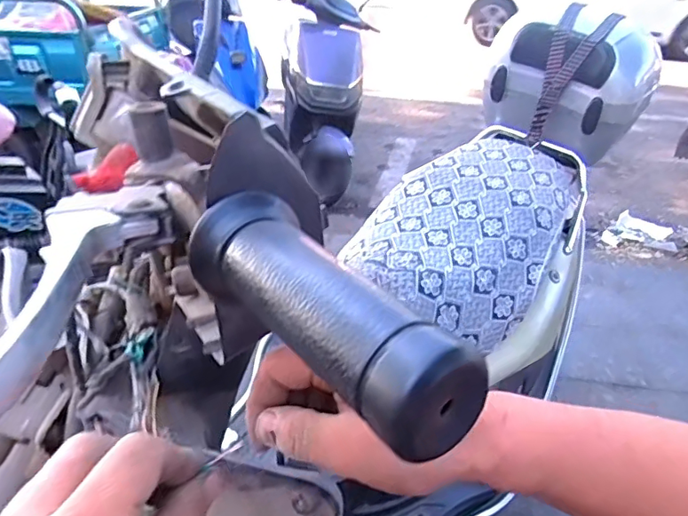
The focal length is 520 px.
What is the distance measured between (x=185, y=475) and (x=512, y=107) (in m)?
1.156

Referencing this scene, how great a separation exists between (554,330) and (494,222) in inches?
10.42

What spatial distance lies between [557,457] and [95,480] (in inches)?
8.63

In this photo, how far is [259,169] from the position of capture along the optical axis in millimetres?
203

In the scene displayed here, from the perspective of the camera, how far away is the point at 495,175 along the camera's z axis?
3.423ft

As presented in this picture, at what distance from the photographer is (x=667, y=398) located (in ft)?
5.300

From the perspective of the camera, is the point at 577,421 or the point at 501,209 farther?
the point at 501,209

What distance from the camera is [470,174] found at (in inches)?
40.84

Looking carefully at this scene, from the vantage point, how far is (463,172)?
1.044 metres

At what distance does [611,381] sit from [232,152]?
178.3 cm

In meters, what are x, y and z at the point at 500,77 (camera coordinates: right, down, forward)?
(0.366, -0.420, 1.179)

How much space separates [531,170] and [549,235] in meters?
0.190

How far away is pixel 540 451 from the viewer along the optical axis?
0.872 ft

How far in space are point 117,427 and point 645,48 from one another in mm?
1276

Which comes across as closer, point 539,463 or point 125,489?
point 125,489

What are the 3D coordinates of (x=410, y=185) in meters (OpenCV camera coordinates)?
(0.137, -0.147, 1.040)

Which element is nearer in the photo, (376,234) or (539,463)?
(539,463)

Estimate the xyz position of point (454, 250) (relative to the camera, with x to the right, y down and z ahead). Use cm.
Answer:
(19.0, -1.3, 87.3)

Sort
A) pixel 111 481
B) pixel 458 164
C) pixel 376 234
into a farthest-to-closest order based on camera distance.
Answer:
1. pixel 458 164
2. pixel 376 234
3. pixel 111 481

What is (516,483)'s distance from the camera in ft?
0.870

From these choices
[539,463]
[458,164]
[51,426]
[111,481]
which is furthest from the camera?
[458,164]

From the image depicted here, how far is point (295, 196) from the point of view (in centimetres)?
21.5

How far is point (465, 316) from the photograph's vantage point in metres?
0.813
